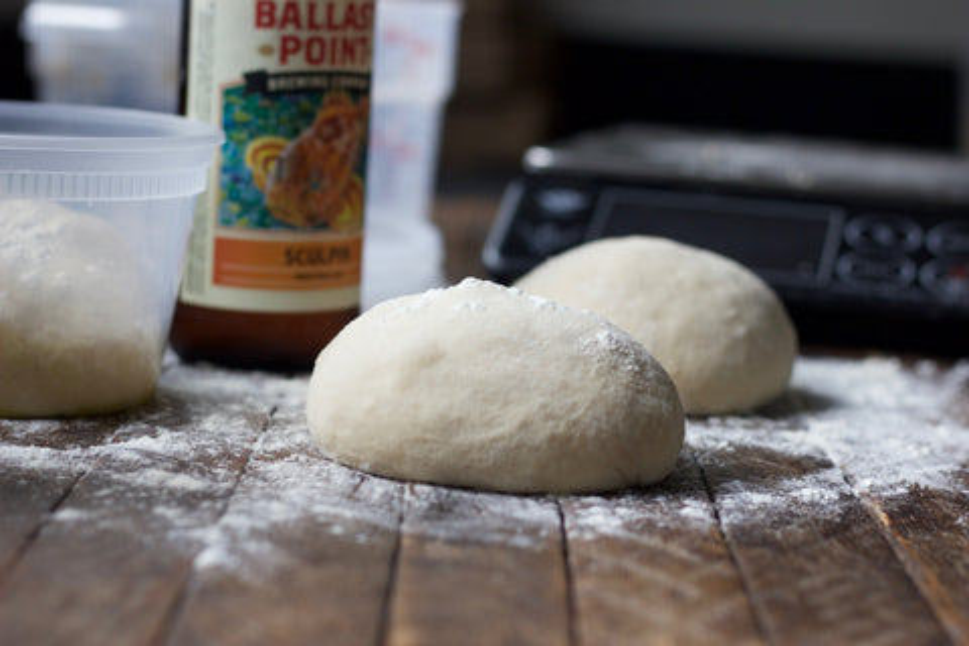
<question>How long is the scale display screen in actual size? A rough figure will do. Don't use digits.</question>
<answer>Four inches.</answer>
<question>Determine the length of the round dough ball at x=493, y=396. A rough figure will do. Don't use digits.</question>
<answer>Four inches.</answer>
<question>What is the true length of the scale button at x=877, y=269, not its size in pixels? A rough figure will do. Don't use digits.</question>
<answer>One inch.</answer>
<question>Find the depth of the scale display screen. A rough figure will do. Don't use digits.</question>
<answer>Twenty-eight inches.</answer>
<question>What's the camera depth reading for the round dough ball at x=493, y=396? A rough figure will do. Don't use digits.</question>
<answer>Nineteen inches.</answer>
